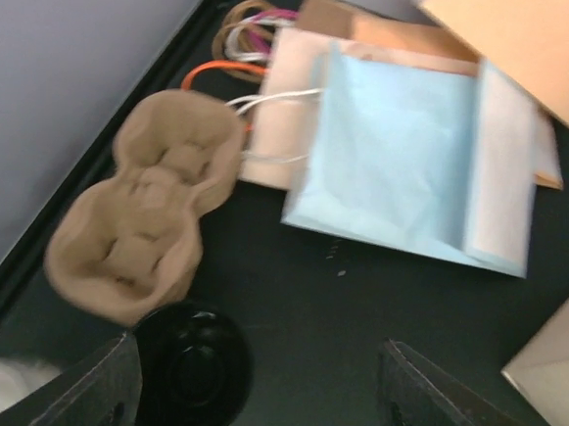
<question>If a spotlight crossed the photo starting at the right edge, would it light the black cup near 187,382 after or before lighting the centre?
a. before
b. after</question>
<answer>b</answer>
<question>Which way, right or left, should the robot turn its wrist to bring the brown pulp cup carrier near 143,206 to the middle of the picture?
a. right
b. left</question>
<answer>b</answer>
